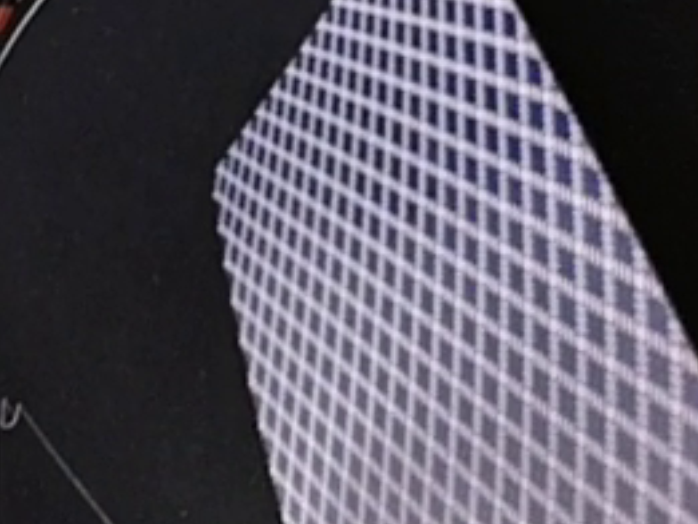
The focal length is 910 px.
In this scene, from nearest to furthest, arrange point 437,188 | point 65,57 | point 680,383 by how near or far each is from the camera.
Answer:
point 680,383
point 437,188
point 65,57

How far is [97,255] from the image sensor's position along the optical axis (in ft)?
0.554

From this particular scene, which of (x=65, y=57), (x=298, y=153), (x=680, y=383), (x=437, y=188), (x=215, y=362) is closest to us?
(x=680, y=383)

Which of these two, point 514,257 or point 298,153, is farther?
point 298,153

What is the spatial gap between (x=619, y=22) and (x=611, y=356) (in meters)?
0.036

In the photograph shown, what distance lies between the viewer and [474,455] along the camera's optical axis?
0.083 meters

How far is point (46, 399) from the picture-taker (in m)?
0.196

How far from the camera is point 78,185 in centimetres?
17.1

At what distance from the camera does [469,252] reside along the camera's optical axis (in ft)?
0.279

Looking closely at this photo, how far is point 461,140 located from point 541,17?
0.018 meters

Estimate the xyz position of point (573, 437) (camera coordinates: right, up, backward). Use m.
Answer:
(0.018, -0.015, -0.073)

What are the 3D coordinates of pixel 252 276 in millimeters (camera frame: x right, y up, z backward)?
(-13, -2, -120)

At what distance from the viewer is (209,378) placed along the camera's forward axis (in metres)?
0.146

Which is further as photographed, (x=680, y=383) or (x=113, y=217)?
(x=113, y=217)

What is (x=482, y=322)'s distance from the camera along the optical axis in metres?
0.083

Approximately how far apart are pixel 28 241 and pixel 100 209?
0.118ft

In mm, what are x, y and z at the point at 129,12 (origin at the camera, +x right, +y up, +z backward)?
(-39, 43, -151)

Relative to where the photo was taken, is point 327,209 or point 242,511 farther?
point 242,511

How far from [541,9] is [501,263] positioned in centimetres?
3.0

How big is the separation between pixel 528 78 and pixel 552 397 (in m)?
0.028

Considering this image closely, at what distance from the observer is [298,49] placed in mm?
120

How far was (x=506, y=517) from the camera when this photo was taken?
7.9cm

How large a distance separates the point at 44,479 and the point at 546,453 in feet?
0.526
